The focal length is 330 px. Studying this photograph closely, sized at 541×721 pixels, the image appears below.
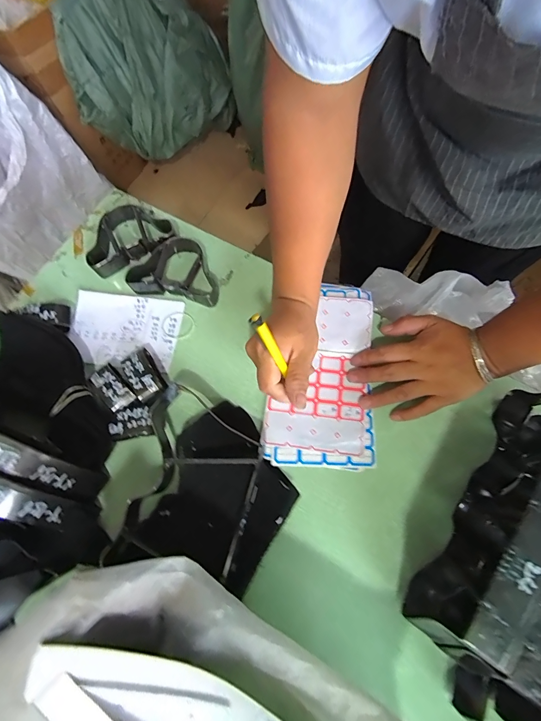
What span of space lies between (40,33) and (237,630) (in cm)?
152.9

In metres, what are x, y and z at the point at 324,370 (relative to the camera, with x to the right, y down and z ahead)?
(0.067, 0.013, 0.416)

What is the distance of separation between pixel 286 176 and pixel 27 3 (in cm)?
128.7

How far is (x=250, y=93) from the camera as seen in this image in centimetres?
115.8

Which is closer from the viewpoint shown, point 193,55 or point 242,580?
point 242,580

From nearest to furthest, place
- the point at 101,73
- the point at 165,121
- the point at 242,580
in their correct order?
the point at 242,580, the point at 101,73, the point at 165,121

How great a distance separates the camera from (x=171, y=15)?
107.9cm

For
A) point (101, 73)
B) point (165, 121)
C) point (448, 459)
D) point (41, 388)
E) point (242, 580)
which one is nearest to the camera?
point (242, 580)

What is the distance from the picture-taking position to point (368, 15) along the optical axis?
20.5 centimetres

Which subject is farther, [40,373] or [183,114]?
[183,114]

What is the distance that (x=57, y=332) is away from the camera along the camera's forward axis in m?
0.427

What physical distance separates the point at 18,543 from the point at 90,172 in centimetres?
123.9

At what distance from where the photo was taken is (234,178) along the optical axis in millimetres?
1492

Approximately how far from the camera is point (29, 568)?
13.46 inches

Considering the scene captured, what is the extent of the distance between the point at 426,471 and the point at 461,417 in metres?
0.077

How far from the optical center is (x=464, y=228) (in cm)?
52.2

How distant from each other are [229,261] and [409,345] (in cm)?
27.2

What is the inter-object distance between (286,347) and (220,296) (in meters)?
0.172

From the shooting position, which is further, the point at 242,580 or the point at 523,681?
the point at 242,580

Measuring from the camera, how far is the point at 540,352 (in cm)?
32.3

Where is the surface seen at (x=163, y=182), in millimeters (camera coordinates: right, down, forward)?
(-477, -796, 1494)

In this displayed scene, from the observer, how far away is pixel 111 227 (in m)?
0.514

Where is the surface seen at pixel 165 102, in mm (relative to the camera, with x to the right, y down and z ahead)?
(-371, -914, 1181)
